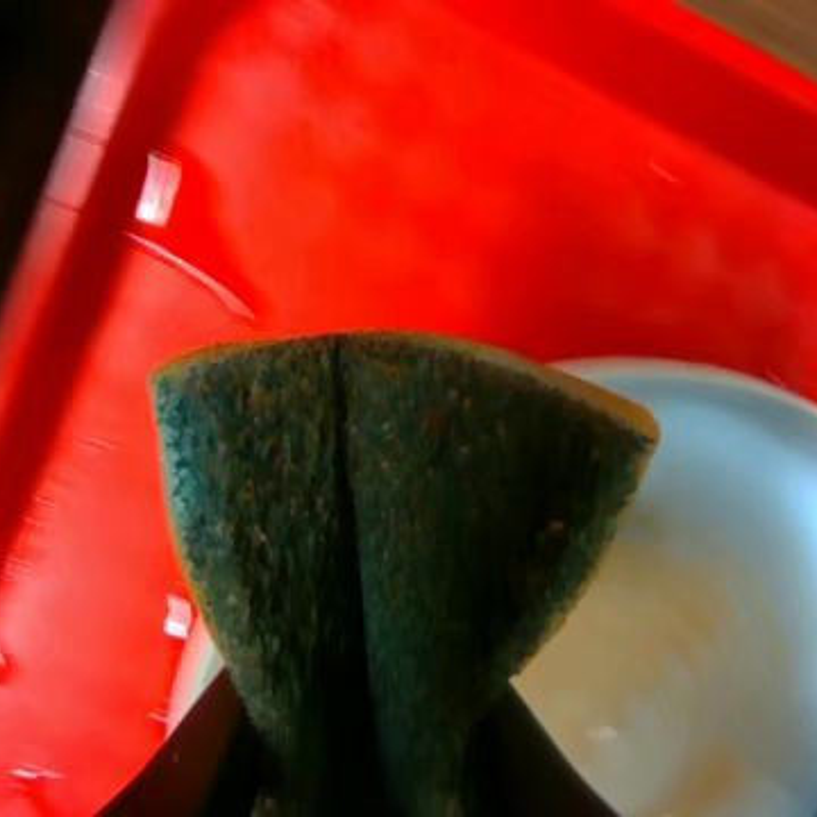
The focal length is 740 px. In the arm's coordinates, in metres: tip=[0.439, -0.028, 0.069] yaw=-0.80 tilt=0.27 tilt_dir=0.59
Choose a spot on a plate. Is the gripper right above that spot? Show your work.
Plate: at (772, 613)
Where the gripper would land: (345, 491)
Error right in the image ~ 0.106 m
Error up in the image ~ -0.032 m
Image right, in the arm's axes = (cos(yaw), sin(yaw)) = (cos(-0.80), sin(-0.80)) = (0.697, -0.717)
Image up, in the arm's axes = (-sin(yaw), cos(yaw)) = (0.717, 0.697)
Move = error right * image right + error up * image up = 0.106 * (0.697, -0.717) + (-0.032) * (0.717, 0.697) = (0.051, -0.098) m
New position = tip + move = (0.439, -0.028) + (0.051, -0.098) = (0.490, -0.126) m
Distance to move = sqrt(0.051**2 + (-0.098)**2) = 0.110 m
Lined up (within 0.02 m)? 0.110 >= 0.02, so no
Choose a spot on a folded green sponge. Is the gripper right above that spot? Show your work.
Folded green sponge: at (396, 523)
Where the gripper would land: (345, 491)
Error right in the image ~ 0.002 m
Error up in the image ~ 0.029 m, ignoring height (the point only appears below the landing spot because of the viewpoint)
Image right, in the arm's axes = (cos(yaw), sin(yaw)) = (cos(-0.80), sin(-0.80)) = (0.697, -0.717)
Image up, in the arm's axes = (-sin(yaw), cos(yaw)) = (0.717, 0.697)
Move = error right * image right + error up * image up = 0.002 * (0.697, -0.717) + 0.029 * (0.717, 0.697) = (0.022, 0.019) m
New position = tip + move = (0.439, -0.028) + (0.022, 0.019) = (0.461, -0.009) m
Distance to move = sqrt(0.022**2 + 0.019**2) = 0.029 m
Lined up (within 0.02 m)? 0.029 >= 0.02, so no
